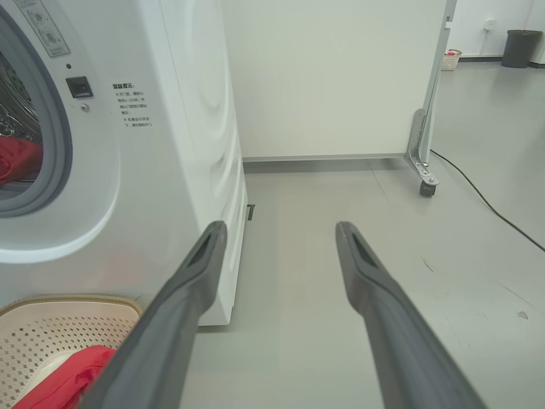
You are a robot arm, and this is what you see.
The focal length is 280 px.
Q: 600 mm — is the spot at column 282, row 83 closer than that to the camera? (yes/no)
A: No.
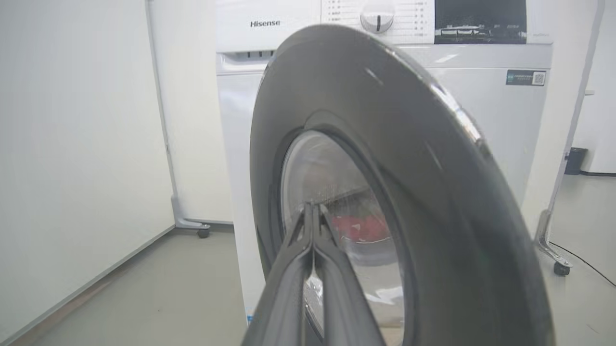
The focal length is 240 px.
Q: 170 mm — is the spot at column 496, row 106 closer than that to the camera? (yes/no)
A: No.
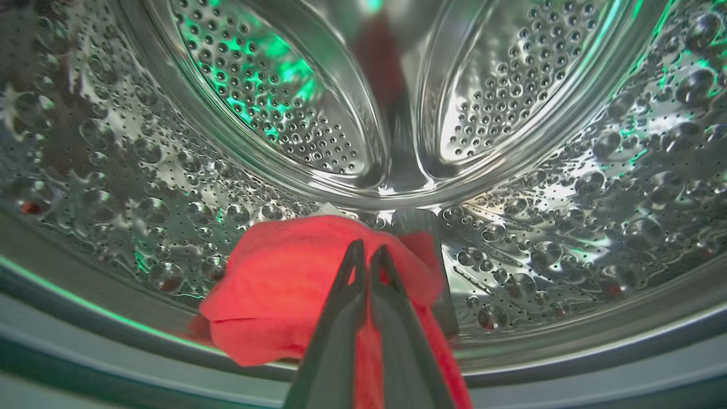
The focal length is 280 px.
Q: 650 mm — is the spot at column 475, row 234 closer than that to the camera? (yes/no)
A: Yes.
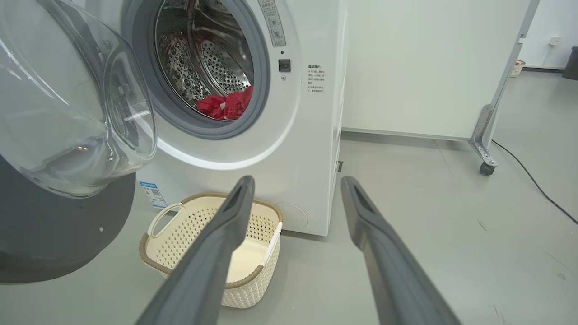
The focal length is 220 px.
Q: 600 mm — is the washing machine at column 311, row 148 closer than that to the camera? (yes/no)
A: Yes.
